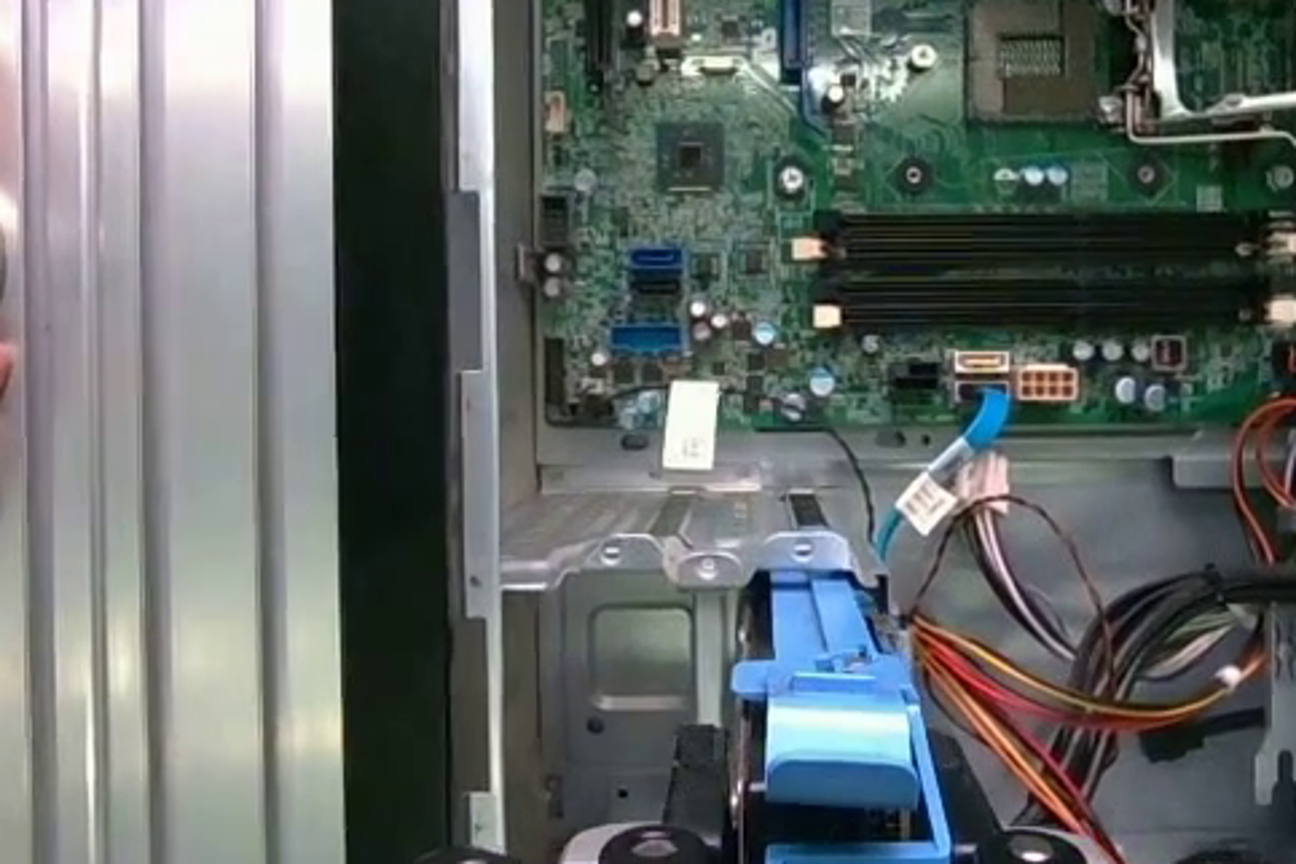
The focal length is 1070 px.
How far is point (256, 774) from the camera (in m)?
0.36
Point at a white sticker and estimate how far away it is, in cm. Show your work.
Location: (693, 403)
Edge pixels: (690, 382), (690, 470)
Apparent size = 470 − 382 = 88 px
True size ≈ 2.4 cm
Distance = focal length × true size / apparent size = 1070 × 2.4 / 88 = 29.2 cm
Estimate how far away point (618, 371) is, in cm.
33.8
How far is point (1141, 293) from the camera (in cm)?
33.4
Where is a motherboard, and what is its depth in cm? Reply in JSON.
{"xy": [849, 191], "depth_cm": 33.9}
